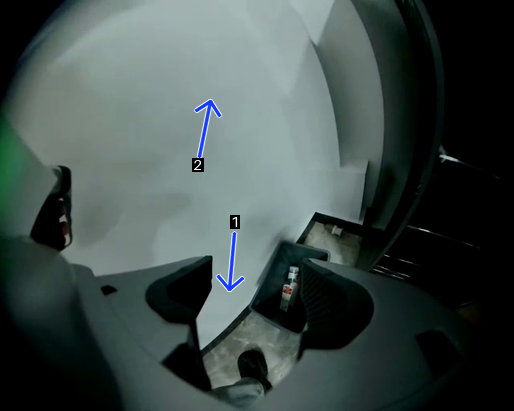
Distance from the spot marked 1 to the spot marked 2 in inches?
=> 21.9 inches
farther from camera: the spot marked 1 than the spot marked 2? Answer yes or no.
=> Yes
